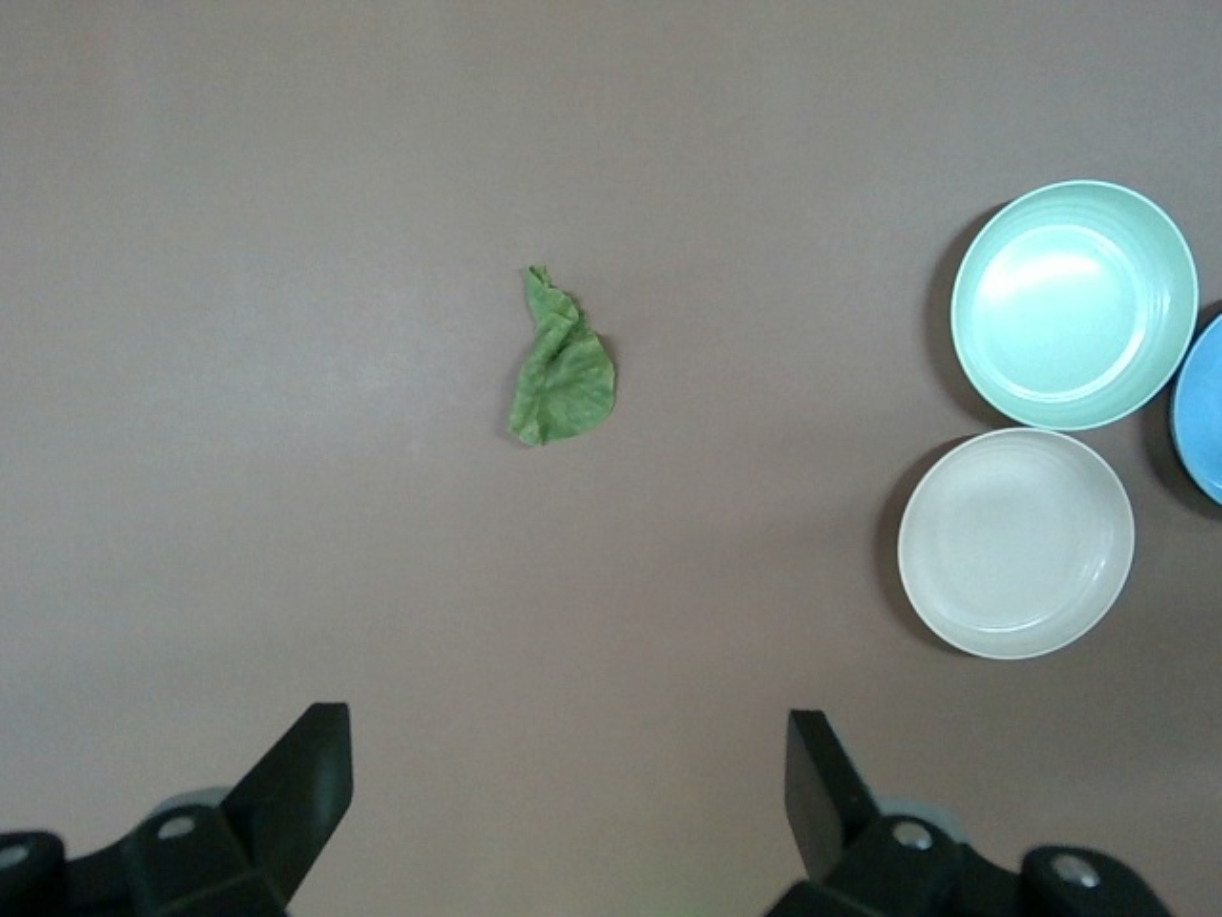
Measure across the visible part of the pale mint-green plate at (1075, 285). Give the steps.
Physical size ≈ 19.6 cm
Edges: (1074, 182), (1074, 428)
Size in pixels = 428 - 182 = 246 px
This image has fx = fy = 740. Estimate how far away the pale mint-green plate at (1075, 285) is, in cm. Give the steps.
Depth = focal length * physical size / size in pixels = 740 * 19.6 / 246 = 59.0 cm
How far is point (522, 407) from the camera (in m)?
0.61
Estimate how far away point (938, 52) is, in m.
0.59
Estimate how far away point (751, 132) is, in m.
0.60
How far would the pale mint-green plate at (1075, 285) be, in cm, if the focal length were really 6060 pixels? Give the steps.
Depth = focal length * physical size / size in pixels = 6060 * 19.6 / 246 = 482.8 cm
